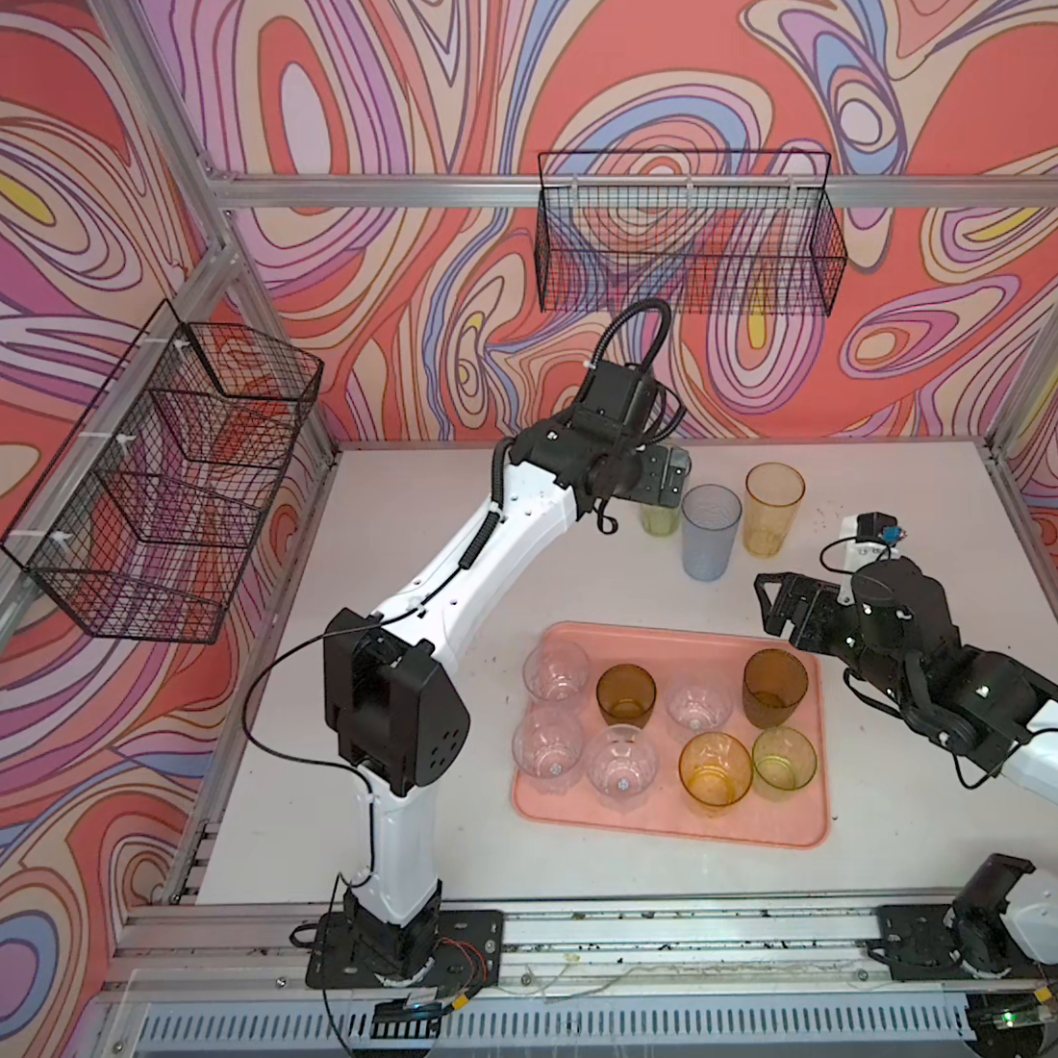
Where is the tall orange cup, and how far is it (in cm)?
(773, 491), 98.9 cm
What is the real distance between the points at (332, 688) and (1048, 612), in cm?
97.0
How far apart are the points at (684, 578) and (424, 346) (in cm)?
54.8
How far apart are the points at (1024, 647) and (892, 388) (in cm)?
46.4
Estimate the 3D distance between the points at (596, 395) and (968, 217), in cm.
66.0
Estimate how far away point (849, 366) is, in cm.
116.8
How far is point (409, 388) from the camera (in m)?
1.173
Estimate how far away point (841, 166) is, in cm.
92.4
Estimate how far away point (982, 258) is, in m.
1.015
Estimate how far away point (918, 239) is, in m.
1.000
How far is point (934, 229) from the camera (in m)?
0.987
